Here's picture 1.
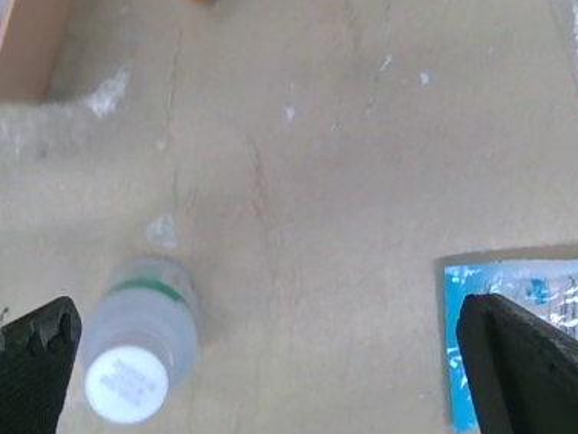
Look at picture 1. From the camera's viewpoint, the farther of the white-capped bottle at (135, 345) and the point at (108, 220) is the point at (108, 220).
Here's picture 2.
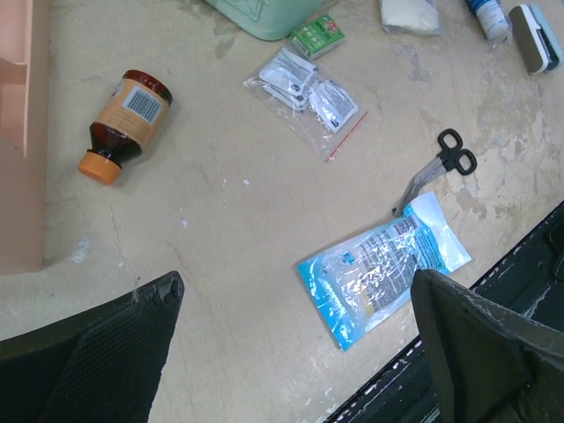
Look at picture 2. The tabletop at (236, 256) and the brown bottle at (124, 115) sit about 15.4 cm from each other.
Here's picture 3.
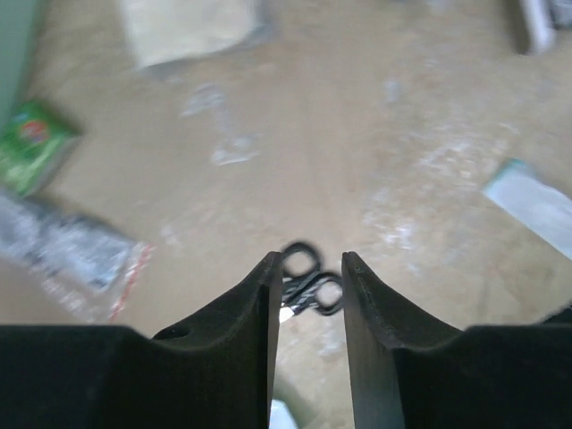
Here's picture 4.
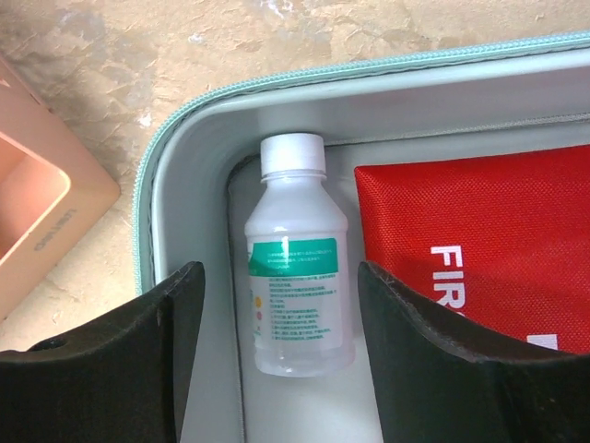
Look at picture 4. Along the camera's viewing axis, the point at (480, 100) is 14.8 cm out.
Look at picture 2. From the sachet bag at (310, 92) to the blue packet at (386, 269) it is 20.6 cm.
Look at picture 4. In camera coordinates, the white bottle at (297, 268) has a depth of 15.7 cm.
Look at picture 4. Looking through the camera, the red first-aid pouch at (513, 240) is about 17.2 cm away.
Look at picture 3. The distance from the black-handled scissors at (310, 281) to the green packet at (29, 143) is 21.4 cm.
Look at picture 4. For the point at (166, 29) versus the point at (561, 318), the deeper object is the point at (166, 29).
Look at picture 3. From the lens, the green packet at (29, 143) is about 27.1 cm away.
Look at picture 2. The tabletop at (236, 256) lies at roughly 36.5 cm from the camera.
